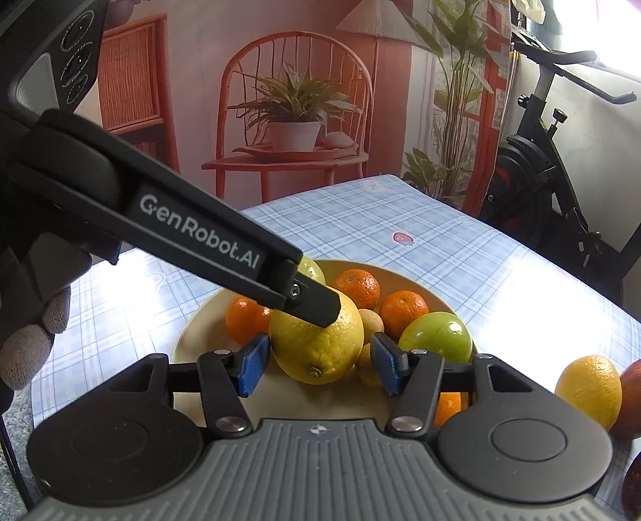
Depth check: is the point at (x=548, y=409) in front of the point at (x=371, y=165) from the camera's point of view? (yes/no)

Yes.

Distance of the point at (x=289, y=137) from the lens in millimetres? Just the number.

706

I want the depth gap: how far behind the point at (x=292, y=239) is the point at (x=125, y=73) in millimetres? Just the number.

195

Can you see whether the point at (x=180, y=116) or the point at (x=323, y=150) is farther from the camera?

point at (x=323, y=150)

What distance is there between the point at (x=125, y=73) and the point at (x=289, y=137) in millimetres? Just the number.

454

